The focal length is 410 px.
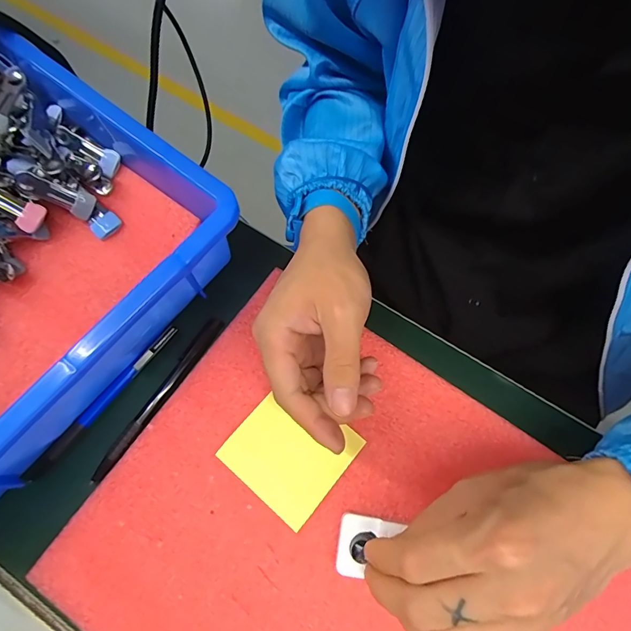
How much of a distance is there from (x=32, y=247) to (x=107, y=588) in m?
0.26

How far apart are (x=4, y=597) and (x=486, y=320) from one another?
449 millimetres

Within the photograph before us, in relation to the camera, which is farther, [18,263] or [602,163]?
[18,263]

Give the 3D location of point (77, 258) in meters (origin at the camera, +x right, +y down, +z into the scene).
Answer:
(-0.191, -0.045, 0.328)

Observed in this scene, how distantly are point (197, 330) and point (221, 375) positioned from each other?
0.04 metres

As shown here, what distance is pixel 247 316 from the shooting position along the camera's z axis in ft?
1.05

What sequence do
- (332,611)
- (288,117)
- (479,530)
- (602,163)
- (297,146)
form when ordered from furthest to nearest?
(288,117), (297,146), (332,611), (602,163), (479,530)

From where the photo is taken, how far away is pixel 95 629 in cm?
25.3

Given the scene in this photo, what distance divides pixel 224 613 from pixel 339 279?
22.1 centimetres

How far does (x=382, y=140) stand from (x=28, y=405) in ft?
1.02

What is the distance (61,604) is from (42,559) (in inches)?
1.18

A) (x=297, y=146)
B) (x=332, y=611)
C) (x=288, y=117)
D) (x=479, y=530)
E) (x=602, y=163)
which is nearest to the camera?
(x=479, y=530)

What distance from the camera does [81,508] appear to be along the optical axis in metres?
0.28

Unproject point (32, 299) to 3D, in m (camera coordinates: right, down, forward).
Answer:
(-0.221, -0.012, 0.320)

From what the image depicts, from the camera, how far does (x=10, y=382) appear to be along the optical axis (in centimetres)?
29.5

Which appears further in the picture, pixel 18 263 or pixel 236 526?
pixel 18 263

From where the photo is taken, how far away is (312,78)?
0.34m

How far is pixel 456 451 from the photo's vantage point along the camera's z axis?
28.9 centimetres

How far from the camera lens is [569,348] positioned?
16.53 inches

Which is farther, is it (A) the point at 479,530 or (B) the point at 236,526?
(B) the point at 236,526

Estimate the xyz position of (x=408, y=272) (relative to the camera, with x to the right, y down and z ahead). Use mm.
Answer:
(102, -47, 446)

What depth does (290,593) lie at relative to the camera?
0.852ft

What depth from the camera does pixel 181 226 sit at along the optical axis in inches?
12.80
